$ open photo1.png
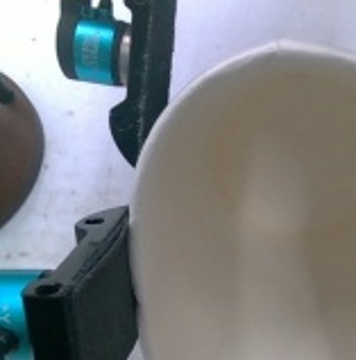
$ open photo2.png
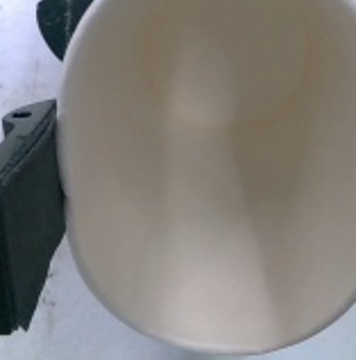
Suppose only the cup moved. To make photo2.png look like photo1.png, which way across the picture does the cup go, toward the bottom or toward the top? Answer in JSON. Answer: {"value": "toward the bottom"}
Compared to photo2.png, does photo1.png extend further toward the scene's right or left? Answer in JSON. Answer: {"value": "left"}
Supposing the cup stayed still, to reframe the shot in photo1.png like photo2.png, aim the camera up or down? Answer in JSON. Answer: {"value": "down"}
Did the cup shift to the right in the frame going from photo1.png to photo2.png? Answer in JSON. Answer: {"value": "no"}
